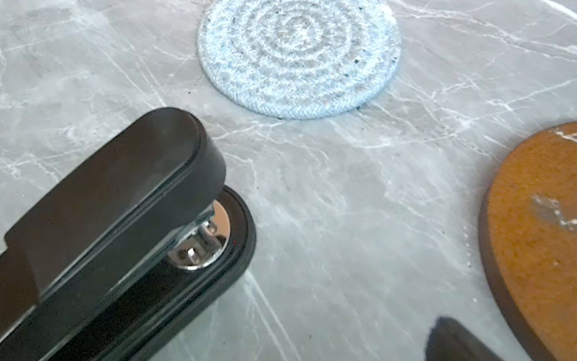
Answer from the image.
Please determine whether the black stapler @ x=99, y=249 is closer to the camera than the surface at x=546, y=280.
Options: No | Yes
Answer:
Yes
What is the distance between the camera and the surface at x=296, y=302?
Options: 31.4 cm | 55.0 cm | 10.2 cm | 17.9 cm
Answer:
17.9 cm
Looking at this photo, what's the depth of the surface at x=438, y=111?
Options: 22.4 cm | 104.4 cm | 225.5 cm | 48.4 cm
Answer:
22.4 cm
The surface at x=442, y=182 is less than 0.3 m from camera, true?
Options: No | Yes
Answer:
Yes
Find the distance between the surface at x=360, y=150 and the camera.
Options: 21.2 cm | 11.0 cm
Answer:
21.2 cm
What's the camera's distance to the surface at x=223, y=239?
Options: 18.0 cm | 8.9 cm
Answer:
18.0 cm
